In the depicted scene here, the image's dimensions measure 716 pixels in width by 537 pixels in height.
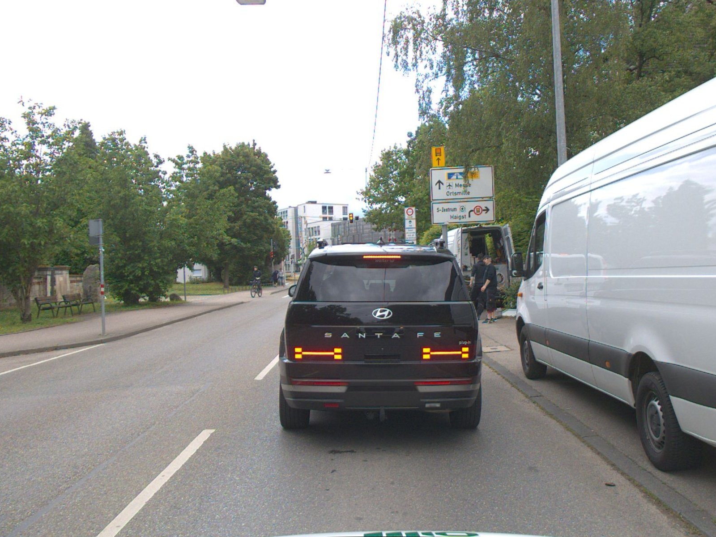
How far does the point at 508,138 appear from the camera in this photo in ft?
63.2

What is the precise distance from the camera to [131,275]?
32.5m

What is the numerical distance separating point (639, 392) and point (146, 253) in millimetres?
29400

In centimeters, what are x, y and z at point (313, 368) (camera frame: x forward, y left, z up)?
(607, 37, -79)

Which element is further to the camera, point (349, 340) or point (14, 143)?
point (14, 143)

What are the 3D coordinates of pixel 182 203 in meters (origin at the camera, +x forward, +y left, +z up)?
(36.93, 8.87, 3.14)

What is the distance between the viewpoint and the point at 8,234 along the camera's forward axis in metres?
21.3

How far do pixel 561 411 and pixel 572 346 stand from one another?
0.67 m

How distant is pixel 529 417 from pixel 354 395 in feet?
7.22

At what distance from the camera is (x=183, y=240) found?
112ft

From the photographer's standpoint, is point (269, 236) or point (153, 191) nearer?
point (153, 191)

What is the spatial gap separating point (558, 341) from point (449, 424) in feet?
7.22

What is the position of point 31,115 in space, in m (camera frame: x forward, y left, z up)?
(21.78, 9.69, 4.34)

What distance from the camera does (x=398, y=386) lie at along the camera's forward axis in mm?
5995

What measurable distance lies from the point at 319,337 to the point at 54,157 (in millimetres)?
20811

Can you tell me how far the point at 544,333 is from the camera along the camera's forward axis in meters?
8.68

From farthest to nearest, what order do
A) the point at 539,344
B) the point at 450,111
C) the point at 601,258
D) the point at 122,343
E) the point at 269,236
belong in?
the point at 269,236 → the point at 450,111 → the point at 122,343 → the point at 539,344 → the point at 601,258

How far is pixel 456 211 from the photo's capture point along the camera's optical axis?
899 inches

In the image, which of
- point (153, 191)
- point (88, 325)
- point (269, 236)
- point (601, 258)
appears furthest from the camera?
point (269, 236)

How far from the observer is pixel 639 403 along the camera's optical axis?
574 cm

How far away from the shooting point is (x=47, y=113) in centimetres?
2168

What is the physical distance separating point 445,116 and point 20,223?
14038 millimetres
